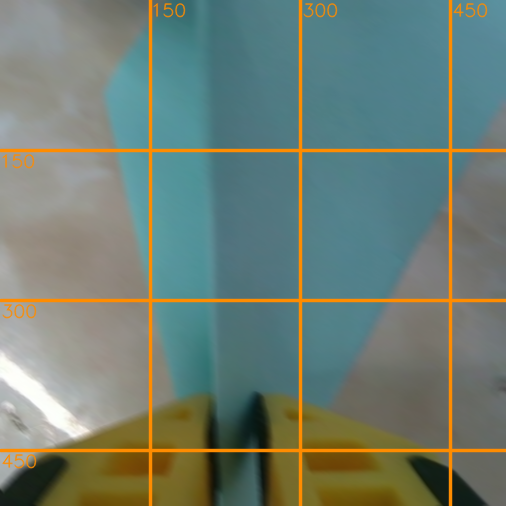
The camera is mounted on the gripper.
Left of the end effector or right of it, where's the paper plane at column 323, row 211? Right.
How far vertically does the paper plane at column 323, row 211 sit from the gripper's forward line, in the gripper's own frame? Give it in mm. Up: 34 millimetres.
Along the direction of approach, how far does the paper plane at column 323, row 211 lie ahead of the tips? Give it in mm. Roughly 39 millimetres.
